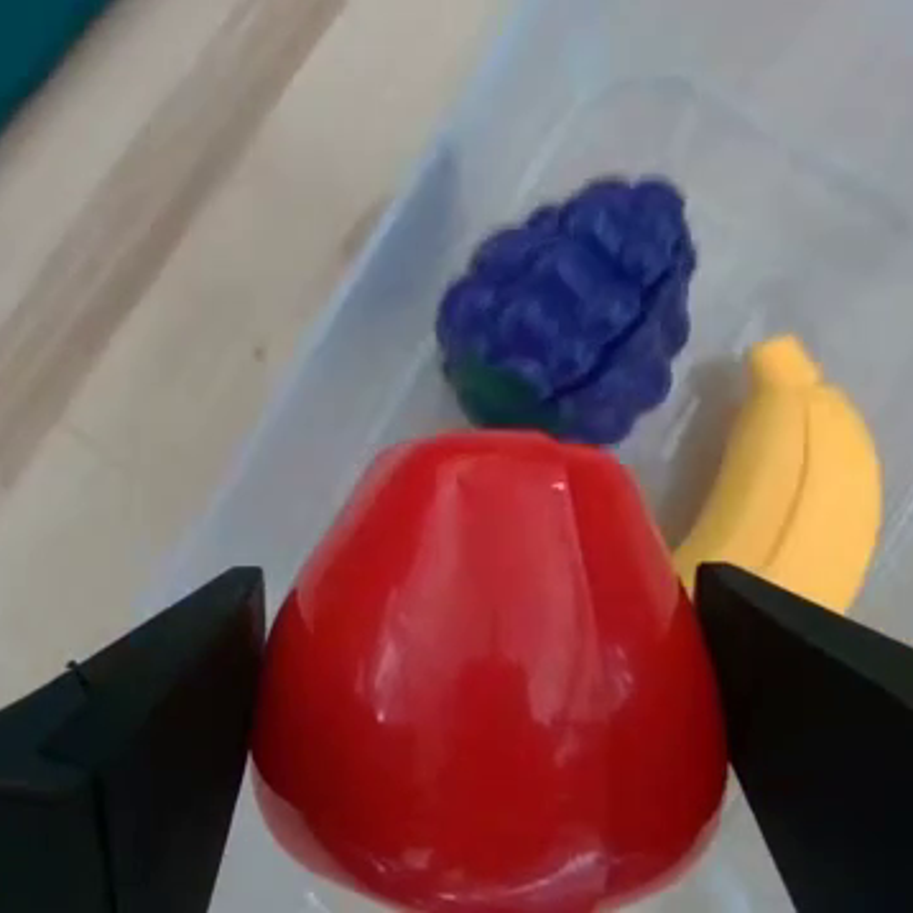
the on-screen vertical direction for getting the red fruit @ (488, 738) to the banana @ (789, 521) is up
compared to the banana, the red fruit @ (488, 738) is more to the left in this shot.
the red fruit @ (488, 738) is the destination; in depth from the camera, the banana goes closer
